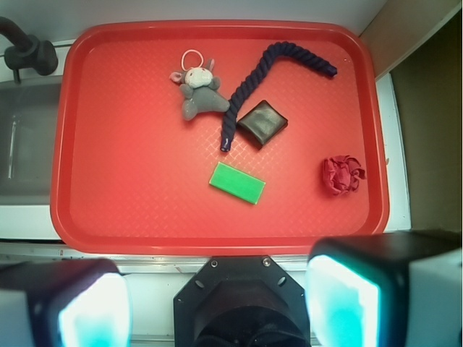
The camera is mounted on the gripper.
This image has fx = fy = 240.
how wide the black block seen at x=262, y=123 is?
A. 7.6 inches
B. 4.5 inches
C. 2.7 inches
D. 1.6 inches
D
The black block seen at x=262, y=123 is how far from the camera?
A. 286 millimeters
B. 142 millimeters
A
